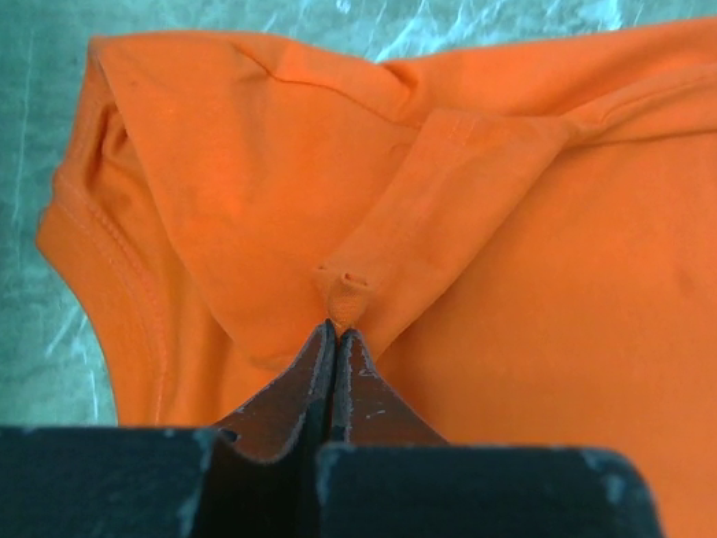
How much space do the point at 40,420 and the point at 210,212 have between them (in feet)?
0.368

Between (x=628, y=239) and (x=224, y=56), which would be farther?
(x=628, y=239)

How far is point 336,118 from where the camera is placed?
0.791ft

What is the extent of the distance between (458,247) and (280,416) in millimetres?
153

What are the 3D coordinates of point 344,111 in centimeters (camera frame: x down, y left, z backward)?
(-7.1, 0.6, -24.2)

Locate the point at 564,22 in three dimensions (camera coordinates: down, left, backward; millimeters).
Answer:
(-130, -109, -282)

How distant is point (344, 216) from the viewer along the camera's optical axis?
23.4 cm

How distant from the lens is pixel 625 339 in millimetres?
262

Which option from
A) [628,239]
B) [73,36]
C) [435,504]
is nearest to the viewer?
[435,504]

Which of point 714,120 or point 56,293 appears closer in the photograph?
point 56,293

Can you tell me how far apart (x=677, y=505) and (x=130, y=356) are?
263 millimetres

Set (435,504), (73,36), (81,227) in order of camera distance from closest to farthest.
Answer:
(435,504) < (81,227) < (73,36)

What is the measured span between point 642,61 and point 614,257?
10.3 centimetres

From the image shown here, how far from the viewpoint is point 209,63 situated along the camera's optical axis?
0.748ft

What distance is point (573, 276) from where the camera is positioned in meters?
0.261

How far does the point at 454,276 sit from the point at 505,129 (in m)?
0.072

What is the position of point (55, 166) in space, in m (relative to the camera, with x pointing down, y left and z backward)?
(-0.045, 0.133, -0.235)

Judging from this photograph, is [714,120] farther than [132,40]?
Yes

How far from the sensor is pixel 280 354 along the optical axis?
216 mm

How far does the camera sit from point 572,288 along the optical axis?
0.260 m

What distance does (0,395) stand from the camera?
220 mm

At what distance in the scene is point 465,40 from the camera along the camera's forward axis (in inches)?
10.73

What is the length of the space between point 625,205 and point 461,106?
99 mm
